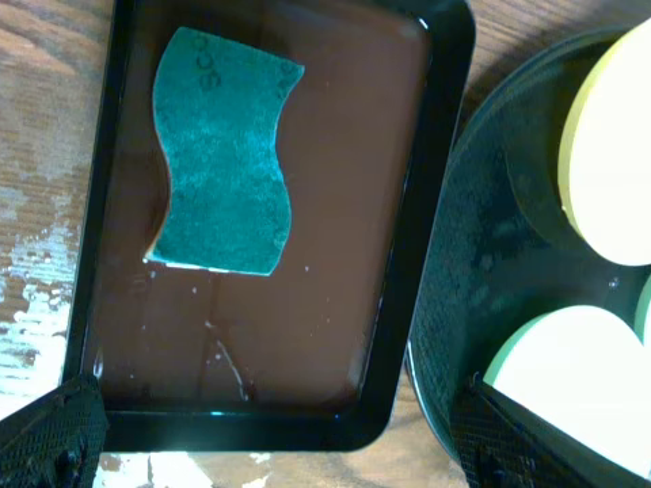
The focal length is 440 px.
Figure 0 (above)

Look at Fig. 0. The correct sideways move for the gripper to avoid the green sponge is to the right.
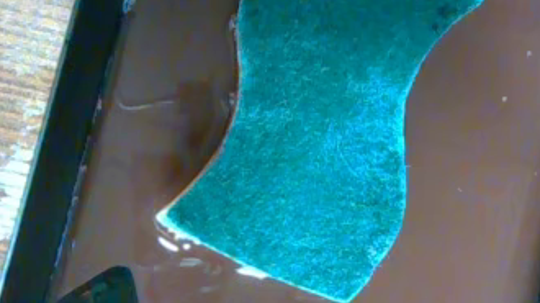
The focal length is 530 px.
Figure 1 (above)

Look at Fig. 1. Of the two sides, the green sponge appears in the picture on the right.
